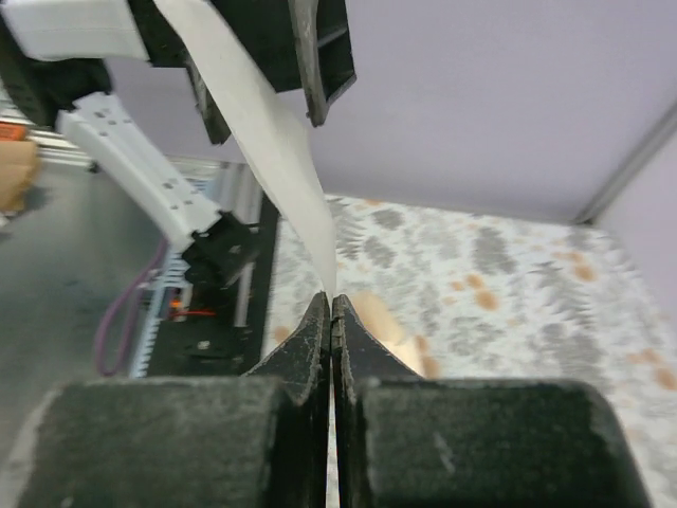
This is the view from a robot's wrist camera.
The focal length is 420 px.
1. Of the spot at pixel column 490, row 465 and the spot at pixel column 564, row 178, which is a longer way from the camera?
The spot at pixel column 564, row 178 sits farther back.
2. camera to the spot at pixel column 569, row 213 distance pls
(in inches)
The spot at pixel column 569, row 213 sits about 36.8 inches away.
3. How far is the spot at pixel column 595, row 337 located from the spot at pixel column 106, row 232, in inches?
The distance is about 32.0 inches.
